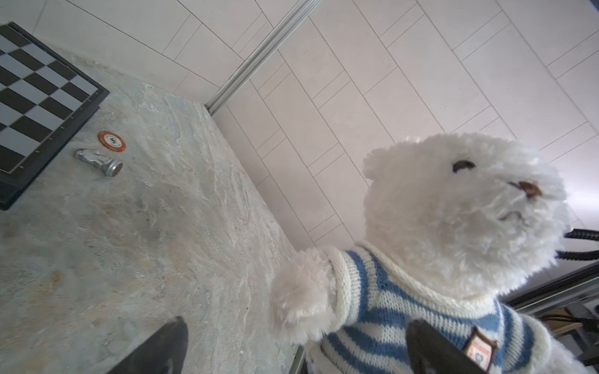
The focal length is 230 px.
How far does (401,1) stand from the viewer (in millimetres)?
671

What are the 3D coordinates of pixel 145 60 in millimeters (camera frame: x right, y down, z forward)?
(-384, -293, 571)

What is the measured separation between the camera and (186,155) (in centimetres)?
55.3

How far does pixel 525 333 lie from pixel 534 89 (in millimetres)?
715

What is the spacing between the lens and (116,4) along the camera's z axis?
451mm

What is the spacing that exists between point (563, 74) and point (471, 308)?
78.4cm

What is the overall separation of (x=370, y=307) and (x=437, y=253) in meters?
0.051

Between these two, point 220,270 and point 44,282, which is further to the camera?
point 220,270

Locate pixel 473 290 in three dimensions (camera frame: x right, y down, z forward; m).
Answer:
(0.105, 0.058, 0.135)

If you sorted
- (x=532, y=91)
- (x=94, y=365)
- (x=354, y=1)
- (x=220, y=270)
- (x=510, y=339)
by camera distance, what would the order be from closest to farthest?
(x=510, y=339)
(x=94, y=365)
(x=220, y=270)
(x=532, y=91)
(x=354, y=1)

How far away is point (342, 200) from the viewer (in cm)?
76.0

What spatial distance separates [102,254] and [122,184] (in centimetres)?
12.3

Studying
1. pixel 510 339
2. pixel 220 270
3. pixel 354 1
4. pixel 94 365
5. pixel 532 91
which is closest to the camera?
pixel 510 339

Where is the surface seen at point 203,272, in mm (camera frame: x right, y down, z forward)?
(-173, 145, 398)

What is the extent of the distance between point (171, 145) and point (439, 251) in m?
0.563

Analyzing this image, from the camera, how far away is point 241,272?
480 millimetres

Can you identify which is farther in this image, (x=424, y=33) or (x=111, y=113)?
(x=424, y=33)

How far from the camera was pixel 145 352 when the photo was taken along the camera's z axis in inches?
2.74

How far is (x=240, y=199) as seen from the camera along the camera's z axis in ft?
2.118

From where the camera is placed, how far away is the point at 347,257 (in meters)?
0.147

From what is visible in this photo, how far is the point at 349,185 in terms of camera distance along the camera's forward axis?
75.0 centimetres

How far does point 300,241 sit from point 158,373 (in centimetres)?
75.5

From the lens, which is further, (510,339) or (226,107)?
(226,107)
